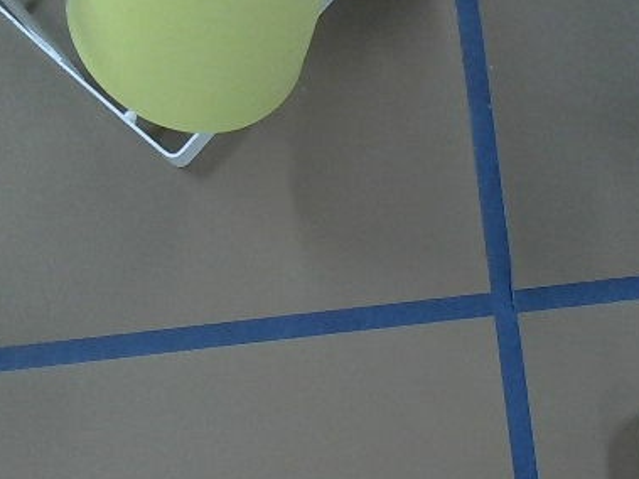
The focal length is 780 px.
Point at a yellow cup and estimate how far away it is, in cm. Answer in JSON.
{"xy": [191, 22], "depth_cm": 20.1}
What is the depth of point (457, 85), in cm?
33.5
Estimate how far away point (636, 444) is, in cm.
32.7
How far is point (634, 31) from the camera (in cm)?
33.8
